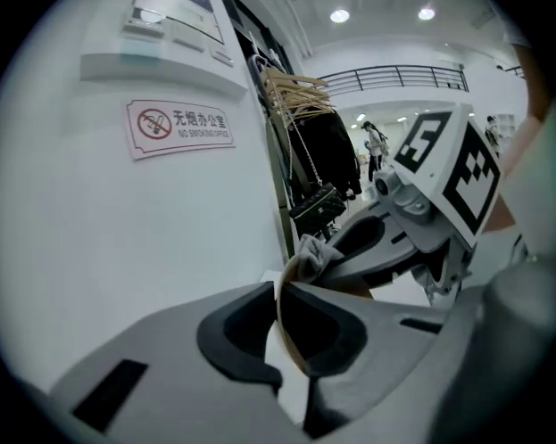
Could you estimate how far the spot at pixel (340, 277) is from the camera?
10.7 centimetres
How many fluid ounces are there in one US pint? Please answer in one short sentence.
One US pint contains 16 US fluid ounces.
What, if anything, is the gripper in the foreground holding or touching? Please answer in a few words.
A thin, curved, tan-edged object
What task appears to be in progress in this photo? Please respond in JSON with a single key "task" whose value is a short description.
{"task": "handling a thin, curved object with grippers"}
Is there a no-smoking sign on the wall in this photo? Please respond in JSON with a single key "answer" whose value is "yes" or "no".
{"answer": "yes"}
